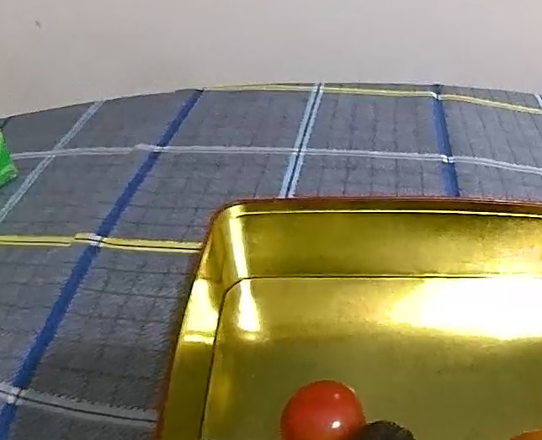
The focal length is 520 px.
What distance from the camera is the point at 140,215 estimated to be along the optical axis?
1.045 feet

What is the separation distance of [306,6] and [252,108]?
0.193 metres

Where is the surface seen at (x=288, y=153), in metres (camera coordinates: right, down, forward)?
(0.011, -0.047, 0.361)

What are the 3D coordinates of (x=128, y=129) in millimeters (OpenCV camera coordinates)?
(-119, -77, 418)

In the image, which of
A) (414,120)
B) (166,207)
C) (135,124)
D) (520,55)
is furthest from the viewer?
(520,55)

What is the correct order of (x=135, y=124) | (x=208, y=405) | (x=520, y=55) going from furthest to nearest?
1. (x=520, y=55)
2. (x=135, y=124)
3. (x=208, y=405)

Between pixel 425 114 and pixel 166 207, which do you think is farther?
pixel 425 114

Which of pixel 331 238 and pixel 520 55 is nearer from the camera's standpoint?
pixel 331 238

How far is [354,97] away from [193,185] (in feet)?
0.571

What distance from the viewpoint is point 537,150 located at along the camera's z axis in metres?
0.354

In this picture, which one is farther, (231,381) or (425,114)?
(425,114)

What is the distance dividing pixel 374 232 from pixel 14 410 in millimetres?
188

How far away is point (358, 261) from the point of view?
246 mm

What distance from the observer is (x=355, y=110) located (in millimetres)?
413

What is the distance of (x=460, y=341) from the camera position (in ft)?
0.711

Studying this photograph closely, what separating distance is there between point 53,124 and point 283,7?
0.270 m

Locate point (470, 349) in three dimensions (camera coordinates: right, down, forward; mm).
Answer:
(89, 56, 213)

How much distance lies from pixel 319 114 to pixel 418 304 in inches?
8.46

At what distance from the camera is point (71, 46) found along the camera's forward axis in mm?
588

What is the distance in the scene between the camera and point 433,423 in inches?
7.32

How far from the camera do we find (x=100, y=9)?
559 millimetres

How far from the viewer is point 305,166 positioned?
347 mm

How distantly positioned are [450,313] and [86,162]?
0.289 meters
